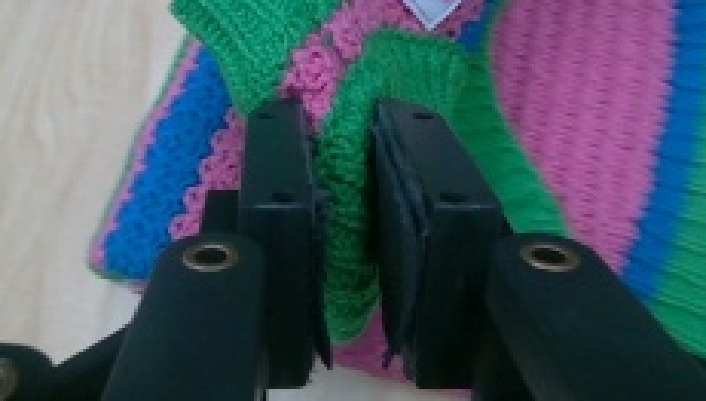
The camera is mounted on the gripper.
### Estimate how far from the lens the surface at (x=612, y=105) is. (in cm)
Looks like 15.4 cm.

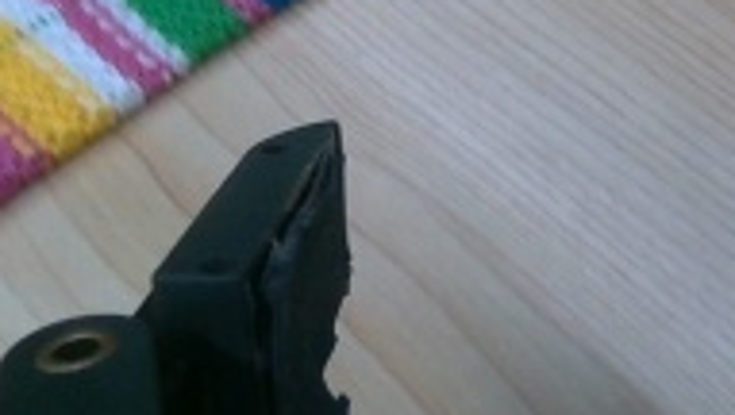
### Estimate how far from the lens the surface at (x=329, y=13) is. (in cm)
Looks like 18.0 cm.

